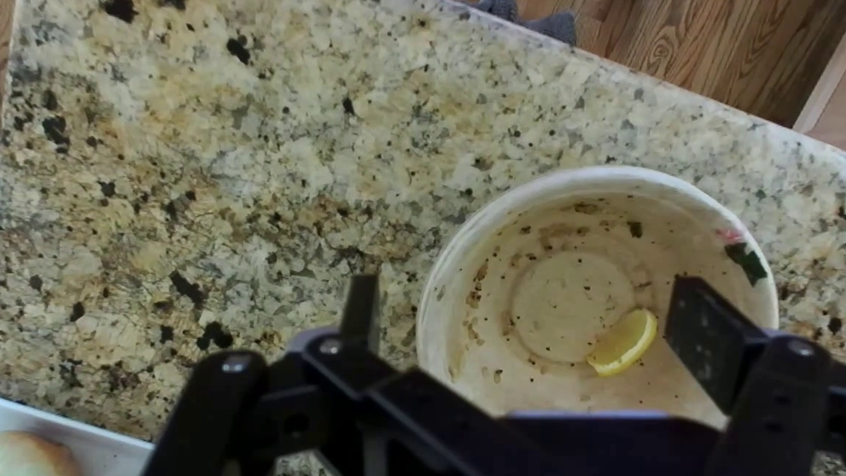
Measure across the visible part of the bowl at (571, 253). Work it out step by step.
Actual span ≈ 19.8 cm
Opposite edges: (426, 283), (777, 301)
Apparent span = √((777 - 426)² + (301 - 283)²) = 351 px
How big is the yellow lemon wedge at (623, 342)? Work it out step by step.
Actual span ≈ 5.4 cm
Opposite edges: (595, 369), (654, 314)
Apparent span = √((654 - 595)² + (369 - 314)²) = 81 px
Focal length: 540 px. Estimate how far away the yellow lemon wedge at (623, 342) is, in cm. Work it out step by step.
Depth = focal length · actual span / apparent span = 540 · 5.4 / 81 = 36.0 cm
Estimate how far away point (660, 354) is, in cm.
36.5
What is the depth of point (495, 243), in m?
0.335
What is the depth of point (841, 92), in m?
1.043
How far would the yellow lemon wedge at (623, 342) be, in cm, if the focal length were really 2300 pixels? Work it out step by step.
Depth = focal length · actual span / apparent span = 2300 · 5.4 / 81 = 153.3 cm
